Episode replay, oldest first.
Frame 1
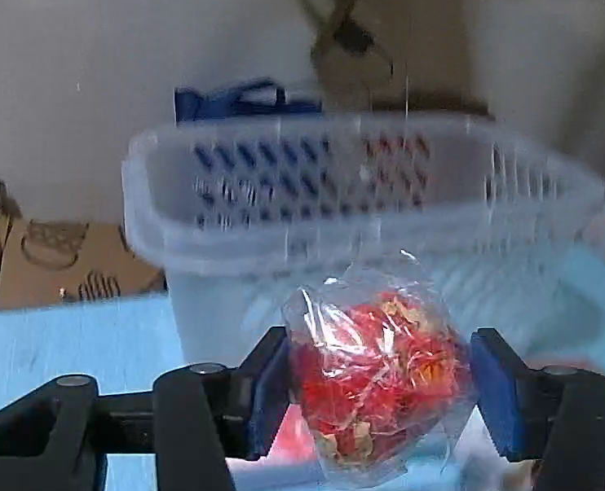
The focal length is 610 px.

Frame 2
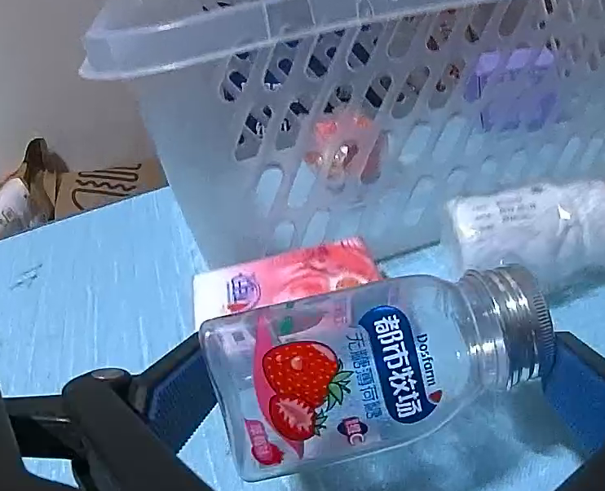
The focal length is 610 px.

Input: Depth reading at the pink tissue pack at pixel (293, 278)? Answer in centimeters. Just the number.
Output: 23.1
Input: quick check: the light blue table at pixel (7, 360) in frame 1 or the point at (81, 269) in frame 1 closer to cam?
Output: light blue table at pixel (7, 360) in frame 1
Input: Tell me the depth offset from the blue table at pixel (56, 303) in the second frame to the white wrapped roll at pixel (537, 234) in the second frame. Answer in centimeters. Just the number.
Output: -8.7
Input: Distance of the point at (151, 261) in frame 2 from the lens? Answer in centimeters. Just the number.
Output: 31.5
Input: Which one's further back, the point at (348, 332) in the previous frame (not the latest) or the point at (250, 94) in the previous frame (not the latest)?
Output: point at (250, 94) in the previous frame (not the latest)
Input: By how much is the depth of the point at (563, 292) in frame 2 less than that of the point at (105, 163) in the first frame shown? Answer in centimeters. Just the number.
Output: 81.3
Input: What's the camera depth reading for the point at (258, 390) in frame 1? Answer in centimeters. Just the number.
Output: 11.3
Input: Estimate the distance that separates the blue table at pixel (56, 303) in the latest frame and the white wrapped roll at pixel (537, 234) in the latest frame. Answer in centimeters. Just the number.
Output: 23.5
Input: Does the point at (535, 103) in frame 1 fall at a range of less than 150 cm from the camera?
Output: Yep.
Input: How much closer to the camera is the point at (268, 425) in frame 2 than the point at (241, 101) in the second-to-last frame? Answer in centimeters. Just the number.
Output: 90.4
